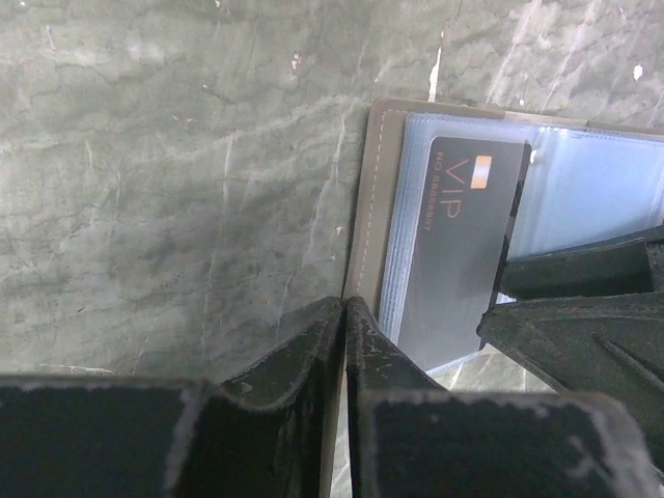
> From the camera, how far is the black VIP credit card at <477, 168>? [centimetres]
around 15.5 centimetres
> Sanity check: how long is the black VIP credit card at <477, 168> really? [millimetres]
around 88 millimetres
